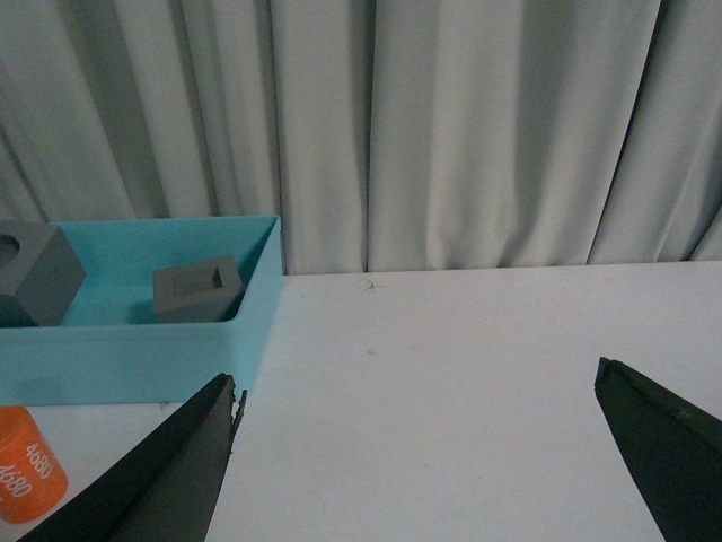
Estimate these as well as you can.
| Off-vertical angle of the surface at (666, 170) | 6 degrees |
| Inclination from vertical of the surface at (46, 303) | 22 degrees |
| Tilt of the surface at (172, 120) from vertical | 4 degrees |
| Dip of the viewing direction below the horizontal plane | 31 degrees |
